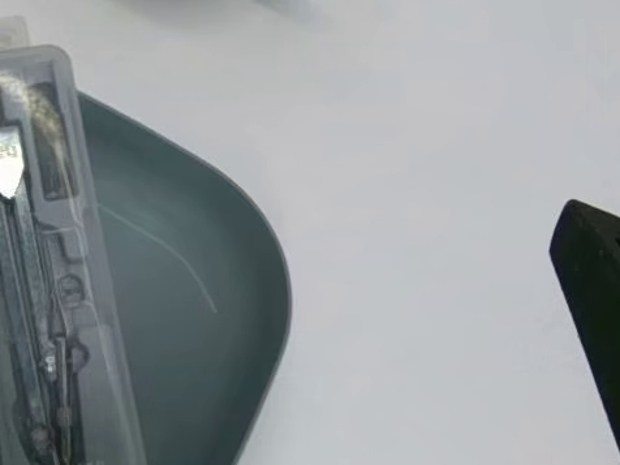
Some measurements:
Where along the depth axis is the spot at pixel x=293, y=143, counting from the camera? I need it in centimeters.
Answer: 29.0 cm
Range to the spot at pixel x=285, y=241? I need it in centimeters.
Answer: 27.4 cm
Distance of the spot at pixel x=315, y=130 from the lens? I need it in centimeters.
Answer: 29.5 cm
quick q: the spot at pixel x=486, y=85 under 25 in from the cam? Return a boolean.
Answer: true
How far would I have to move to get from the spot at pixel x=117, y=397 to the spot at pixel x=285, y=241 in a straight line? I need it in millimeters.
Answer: 84 mm
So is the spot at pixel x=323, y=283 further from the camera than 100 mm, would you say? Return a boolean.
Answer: true
